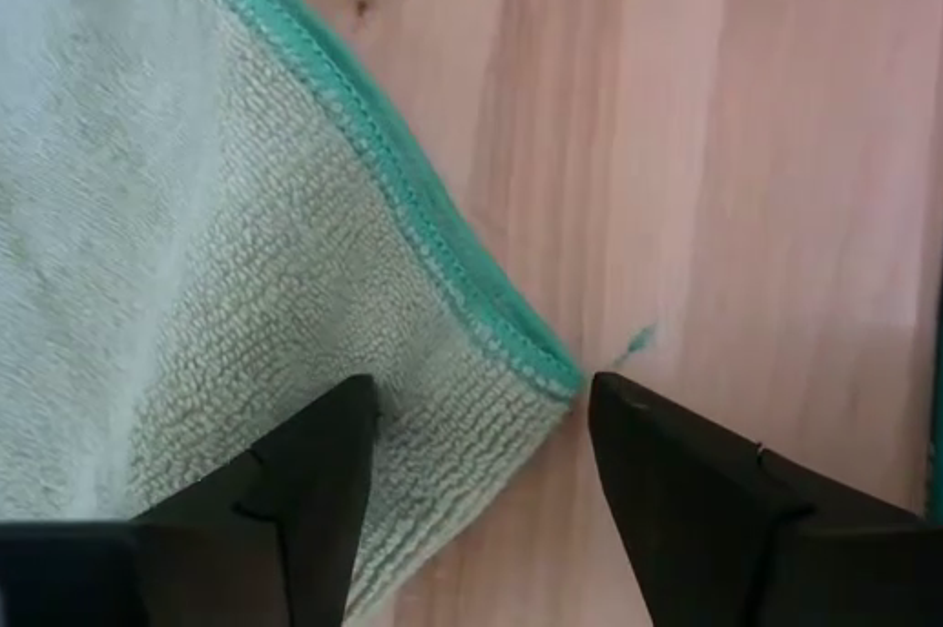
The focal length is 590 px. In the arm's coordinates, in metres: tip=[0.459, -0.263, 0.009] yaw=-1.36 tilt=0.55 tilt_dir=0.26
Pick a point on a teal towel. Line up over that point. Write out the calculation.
Teal towel: pixel (157, 241)
Going straight down, the gripper lands at: (479, 407)
Error right in the image: about -0.065 m
Error up in the image: about 0.033 m
Image right, in the arm's axes = (cos(yaw), sin(yaw)) = (cos(-1.36), sin(-1.36)) = (0.209, -0.978)
Image up, in the arm's axes = (-sin(yaw), cos(yaw)) = (0.978, 0.209)
Move = error right * image right + error up * image up = -0.065 * (0.209, -0.978) + 0.033 * (0.978, 0.209) = (0.019, 0.070) m
New position = tip + move = (0.459, -0.263) + (0.019, 0.070) = (0.478, -0.193) m
Distance to move = sqrt(0.019^2 + 0.070^2) = 0.073 m
Lined up already (within 0.02 m)? 0.073 >= 0.02, so no
